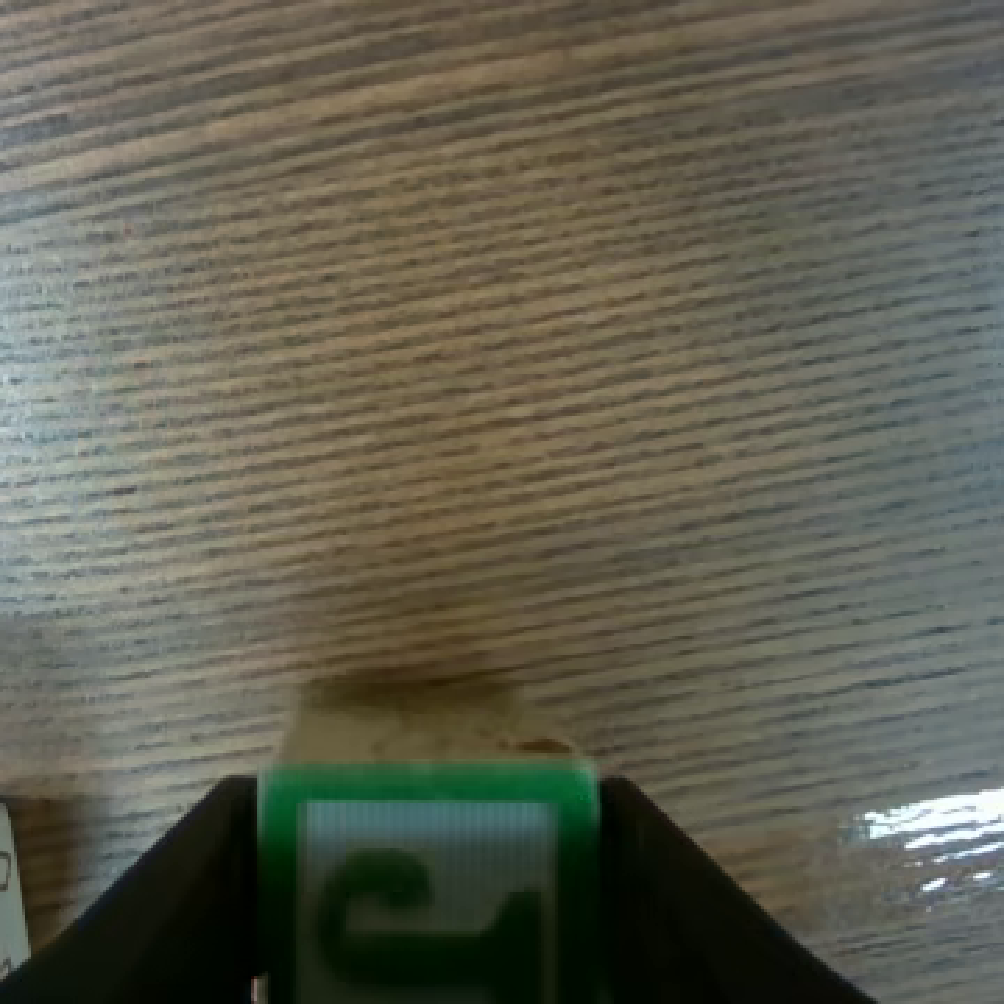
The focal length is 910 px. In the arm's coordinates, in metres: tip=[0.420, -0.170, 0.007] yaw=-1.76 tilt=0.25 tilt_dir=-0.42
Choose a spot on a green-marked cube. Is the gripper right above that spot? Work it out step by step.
Green-marked cube: at (425, 854)
Going straight down, the gripper lands at: (431, 824)
Gap right in the picture ≈ -0.001 m
Gap up in the picture ≈ 0.006 m (as if seen from straight overhead; perspective puts the point's pixel below the landing spot)
Picture right, in the arm's axes = (cos(yaw), sin(yaw)) = (cos(-1.76), sin(-1.76)) = (-0.188, -0.982)
Picture up, in the arm's axes = (-sin(yaw), cos(yaw)) = (0.982, -0.188)
Move = gap right * picture right + gap up * picture up = -0.001 * (-0.188, -0.982) + 0.006 * (0.982, -0.188) = (0.006, 0.000) m
Goal = tip + move = (0.420, -0.170) + (0.006, 0.000) = (0.426, -0.170) m
Length of the move = sqrt(0.006^2 + 0.000^2) = 0.006 m
Lined up (within 0.02 m)? 0.006 < 0.02, so yes
